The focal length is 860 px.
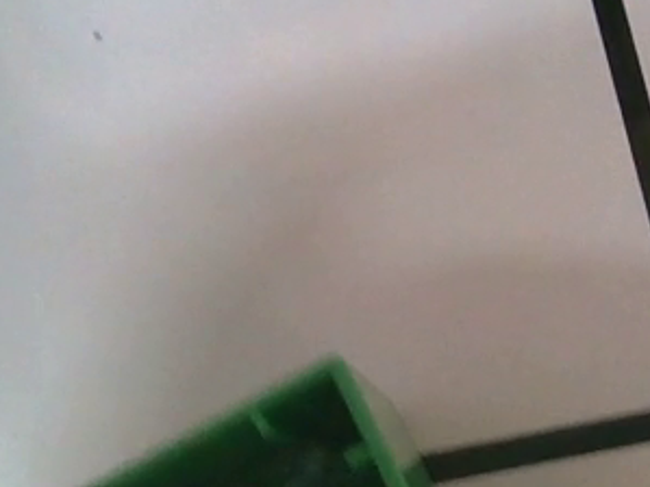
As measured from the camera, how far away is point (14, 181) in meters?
0.12

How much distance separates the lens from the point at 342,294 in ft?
0.36

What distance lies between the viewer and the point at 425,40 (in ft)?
0.39

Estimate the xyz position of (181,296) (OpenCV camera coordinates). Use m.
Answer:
(-0.019, 0.007, 0.114)

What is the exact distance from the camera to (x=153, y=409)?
0.11m

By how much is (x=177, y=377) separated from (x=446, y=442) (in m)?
0.04

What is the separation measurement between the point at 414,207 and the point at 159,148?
0.117 ft

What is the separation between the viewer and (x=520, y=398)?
0.10 m

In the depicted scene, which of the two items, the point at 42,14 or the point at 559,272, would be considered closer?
the point at 559,272

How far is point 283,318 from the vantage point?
0.11 meters

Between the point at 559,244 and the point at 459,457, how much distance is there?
0.03 m

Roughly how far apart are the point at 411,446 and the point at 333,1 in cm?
6.2

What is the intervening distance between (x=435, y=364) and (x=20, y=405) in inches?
2.16

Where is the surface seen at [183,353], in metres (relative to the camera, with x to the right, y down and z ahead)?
(-0.018, 0.014, 0.112)

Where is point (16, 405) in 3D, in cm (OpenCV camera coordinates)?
(-4.1, 2.1, 11.4)

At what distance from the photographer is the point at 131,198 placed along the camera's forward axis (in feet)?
0.39

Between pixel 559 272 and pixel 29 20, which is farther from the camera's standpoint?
pixel 29 20

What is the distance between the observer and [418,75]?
11.6 cm

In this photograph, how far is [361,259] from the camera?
11.1cm

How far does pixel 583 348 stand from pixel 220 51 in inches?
2.49
